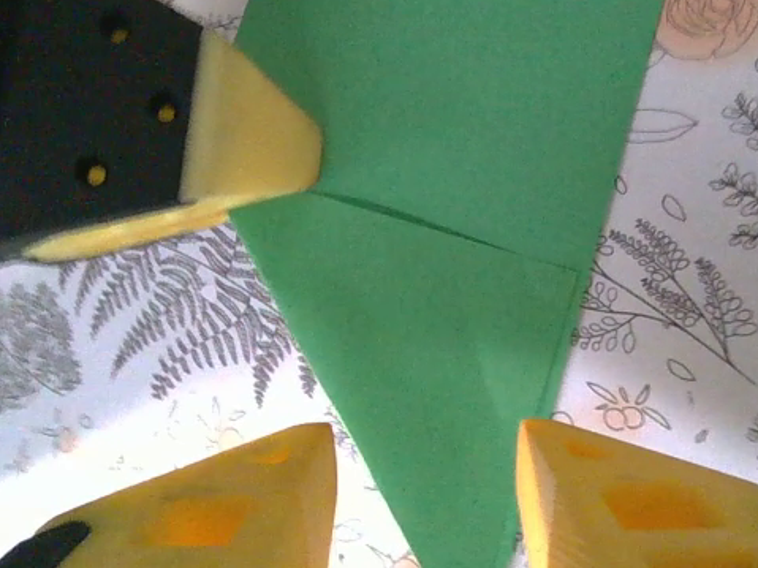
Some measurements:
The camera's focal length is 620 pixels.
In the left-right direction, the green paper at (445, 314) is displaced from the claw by 0.6 centimeters right.
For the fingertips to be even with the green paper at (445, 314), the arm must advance 6.2 centimeters.
